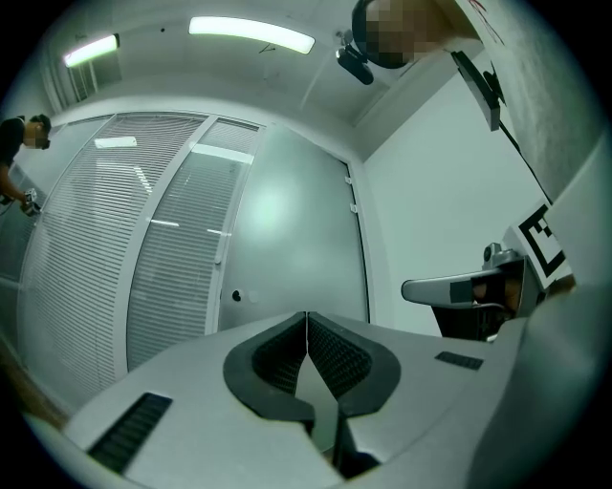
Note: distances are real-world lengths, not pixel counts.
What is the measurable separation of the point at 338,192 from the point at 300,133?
0.707m

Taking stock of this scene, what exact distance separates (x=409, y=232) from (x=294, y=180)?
2.934 feet

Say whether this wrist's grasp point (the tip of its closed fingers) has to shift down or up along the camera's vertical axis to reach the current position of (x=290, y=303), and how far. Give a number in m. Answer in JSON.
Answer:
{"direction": "down", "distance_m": 0.237}

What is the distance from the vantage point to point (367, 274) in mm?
914

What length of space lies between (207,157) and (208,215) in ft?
1.389

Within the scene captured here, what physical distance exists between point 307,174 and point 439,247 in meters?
1.013

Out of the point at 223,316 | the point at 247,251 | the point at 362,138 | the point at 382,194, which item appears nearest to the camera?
the point at 223,316

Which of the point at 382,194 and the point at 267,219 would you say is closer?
the point at 267,219

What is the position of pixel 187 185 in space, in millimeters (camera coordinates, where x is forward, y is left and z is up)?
(613, 627, 306)

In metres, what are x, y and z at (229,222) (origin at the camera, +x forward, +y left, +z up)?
(0.653, 0.369, 0.103)

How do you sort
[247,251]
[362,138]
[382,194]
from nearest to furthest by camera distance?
[247,251] < [382,194] < [362,138]

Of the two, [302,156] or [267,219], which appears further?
[302,156]

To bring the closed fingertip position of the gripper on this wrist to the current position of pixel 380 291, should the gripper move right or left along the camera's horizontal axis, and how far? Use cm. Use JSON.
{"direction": "right", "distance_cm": 50.5}

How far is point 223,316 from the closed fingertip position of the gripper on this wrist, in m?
0.593

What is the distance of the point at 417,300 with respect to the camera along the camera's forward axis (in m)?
0.110

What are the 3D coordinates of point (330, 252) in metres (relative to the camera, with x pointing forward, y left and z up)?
(0.859, -0.148, -0.057)

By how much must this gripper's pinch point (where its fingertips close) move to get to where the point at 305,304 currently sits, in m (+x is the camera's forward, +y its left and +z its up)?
(0.583, 0.009, -0.255)

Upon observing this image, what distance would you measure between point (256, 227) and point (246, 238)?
0.256ft

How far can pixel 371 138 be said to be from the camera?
5.459 feet

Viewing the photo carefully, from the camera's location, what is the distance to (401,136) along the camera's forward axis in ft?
3.320

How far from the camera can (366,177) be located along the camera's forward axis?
1.357m

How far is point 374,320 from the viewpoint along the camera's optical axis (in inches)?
31.87

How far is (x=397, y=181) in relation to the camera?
104.9 cm

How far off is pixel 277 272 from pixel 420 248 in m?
0.921

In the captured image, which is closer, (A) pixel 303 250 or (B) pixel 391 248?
(A) pixel 303 250

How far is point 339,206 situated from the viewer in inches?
40.59

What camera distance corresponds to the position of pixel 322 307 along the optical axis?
2.377 ft
